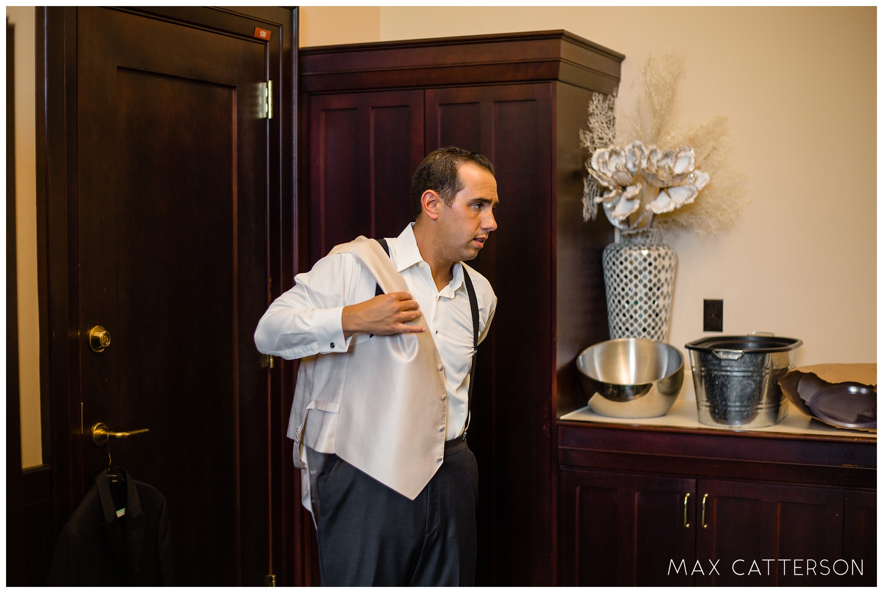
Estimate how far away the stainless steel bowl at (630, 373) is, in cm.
273.8
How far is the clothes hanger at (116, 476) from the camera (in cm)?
217.4
